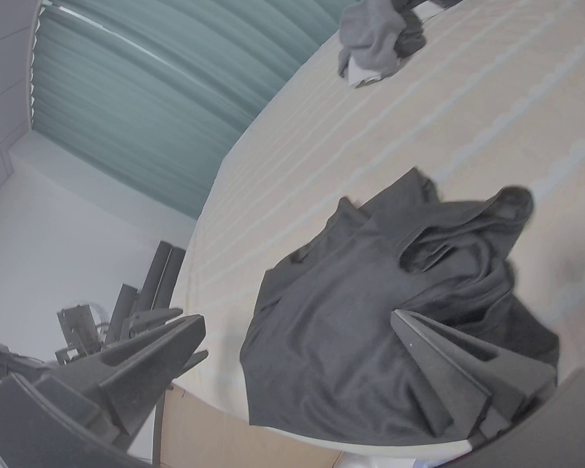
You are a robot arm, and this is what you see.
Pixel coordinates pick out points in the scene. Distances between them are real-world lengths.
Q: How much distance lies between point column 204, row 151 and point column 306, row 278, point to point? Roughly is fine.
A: around 192 centimetres
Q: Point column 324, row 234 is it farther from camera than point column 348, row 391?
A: yep
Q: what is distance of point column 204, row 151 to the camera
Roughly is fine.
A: around 175 centimetres
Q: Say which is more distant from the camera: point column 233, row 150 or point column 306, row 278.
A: point column 233, row 150
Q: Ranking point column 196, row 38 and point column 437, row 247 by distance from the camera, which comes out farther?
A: point column 196, row 38
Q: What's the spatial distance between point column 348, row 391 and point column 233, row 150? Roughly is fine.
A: around 145 centimetres
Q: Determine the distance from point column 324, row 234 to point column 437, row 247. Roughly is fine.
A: around 14 centimetres
